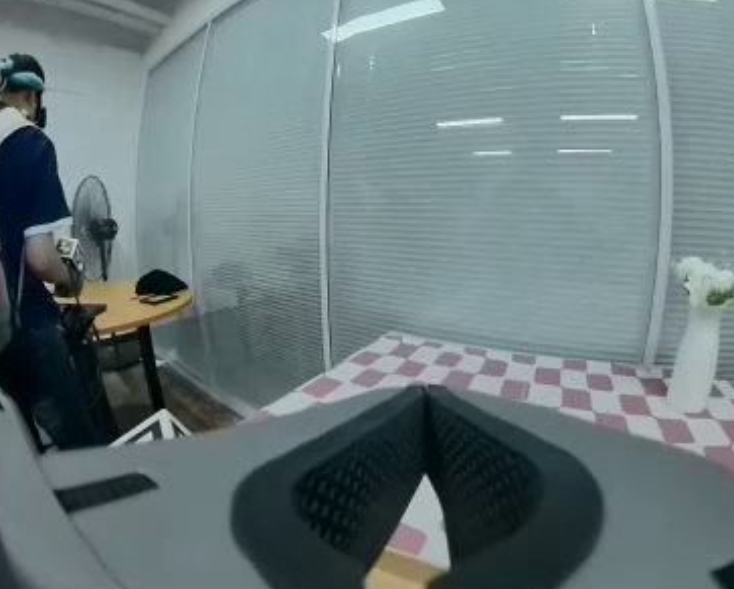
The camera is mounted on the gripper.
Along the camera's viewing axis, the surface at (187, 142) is 1.6 meters out.
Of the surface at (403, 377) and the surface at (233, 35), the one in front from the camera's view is the surface at (403, 377).
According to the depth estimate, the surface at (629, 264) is 0.6 meters from the camera.
